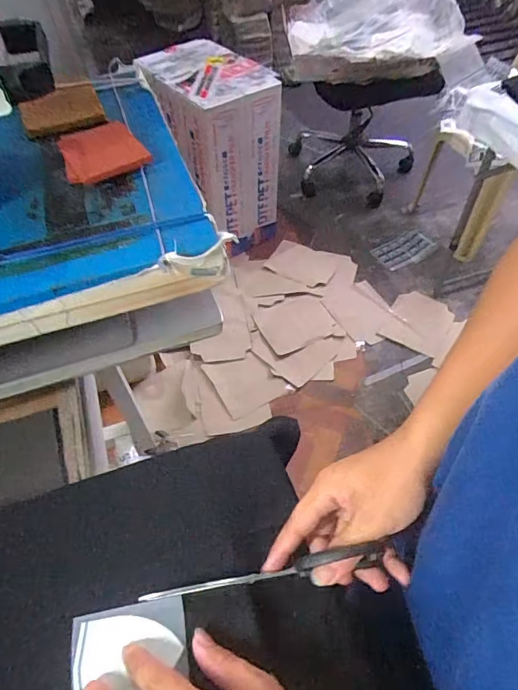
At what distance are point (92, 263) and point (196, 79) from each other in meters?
1.411

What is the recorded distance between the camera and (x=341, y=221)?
2.106m

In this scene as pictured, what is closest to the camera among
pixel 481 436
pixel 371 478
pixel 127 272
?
pixel 481 436

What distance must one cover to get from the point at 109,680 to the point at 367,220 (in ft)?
6.866

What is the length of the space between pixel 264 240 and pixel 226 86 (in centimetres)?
64.5

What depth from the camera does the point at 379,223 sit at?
83.58 inches

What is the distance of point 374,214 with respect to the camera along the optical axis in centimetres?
215.1

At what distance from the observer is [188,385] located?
1490 mm

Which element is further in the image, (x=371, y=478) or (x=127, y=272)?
(x=127, y=272)

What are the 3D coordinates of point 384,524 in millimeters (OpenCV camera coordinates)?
(88, 126, 314)

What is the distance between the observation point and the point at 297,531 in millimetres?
345

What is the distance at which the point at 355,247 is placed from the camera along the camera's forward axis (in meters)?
2.018

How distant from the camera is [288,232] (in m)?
2.013

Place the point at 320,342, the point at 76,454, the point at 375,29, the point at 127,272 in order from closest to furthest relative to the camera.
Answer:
1. the point at 127,272
2. the point at 76,454
3. the point at 320,342
4. the point at 375,29

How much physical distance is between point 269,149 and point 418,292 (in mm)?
828

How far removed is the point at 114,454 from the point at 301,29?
1.888m

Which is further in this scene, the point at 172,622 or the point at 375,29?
the point at 375,29

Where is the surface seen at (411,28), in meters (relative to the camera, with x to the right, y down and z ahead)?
(0.639, -1.326, 1.874)

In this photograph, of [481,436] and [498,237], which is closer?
[481,436]

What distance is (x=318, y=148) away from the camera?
2.649 metres

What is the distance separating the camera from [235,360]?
1.575 metres

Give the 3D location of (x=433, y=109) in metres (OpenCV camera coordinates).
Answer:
(0.761, -1.029, 1.952)

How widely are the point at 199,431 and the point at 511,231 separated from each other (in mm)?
1730
